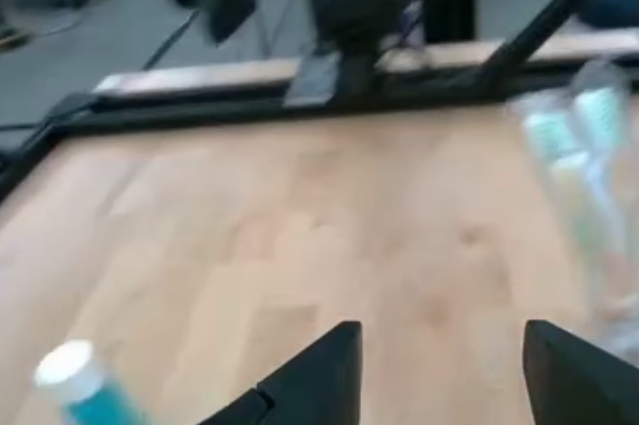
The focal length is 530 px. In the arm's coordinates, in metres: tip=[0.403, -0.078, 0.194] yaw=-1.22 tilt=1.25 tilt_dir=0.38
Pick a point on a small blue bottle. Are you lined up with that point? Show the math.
Small blue bottle: at (74, 378)
Spot straight below the gripper: below the picture
Offset right in the picture ~ -0.172 m
Offset up in the picture ~ 0.085 m
Picture right, in the arm's axes = (cos(yaw), sin(yaw)) = (cos(-1.22), sin(-1.22)) = (0.344, -0.939)
Picture up, in the arm's axes = (-sin(yaw), cos(yaw)) = (0.939, 0.344)
Move = offset right * picture right + offset up * picture up = -0.172 * (0.344, -0.939) + 0.085 * (0.939, 0.344) = (0.021, 0.191) m
New position = tip + move = (0.403, -0.078) + (0.021, 0.191) = (0.424, 0.113) m
Length of the move = sqrt(0.021**2 + 0.191**2) = 0.192 m
Lined up (within 0.02 m)? 0.192 >= 0.02, so no
